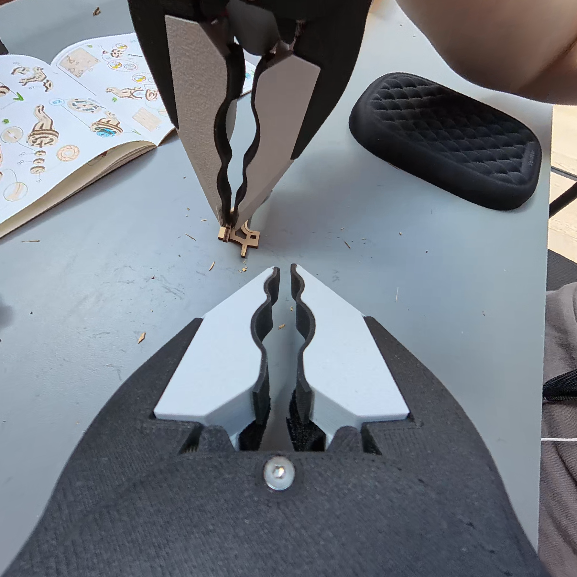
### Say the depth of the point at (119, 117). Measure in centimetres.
22.1 centimetres

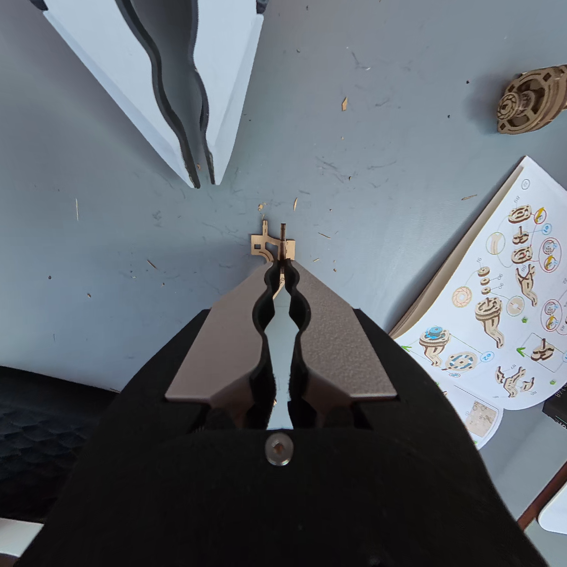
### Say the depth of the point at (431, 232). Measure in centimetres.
16.5 centimetres

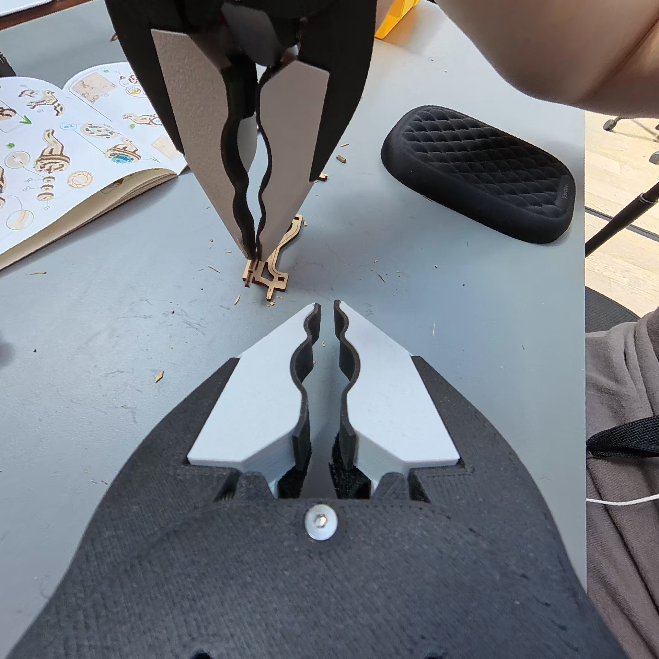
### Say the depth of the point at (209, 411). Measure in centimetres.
7.6 centimetres

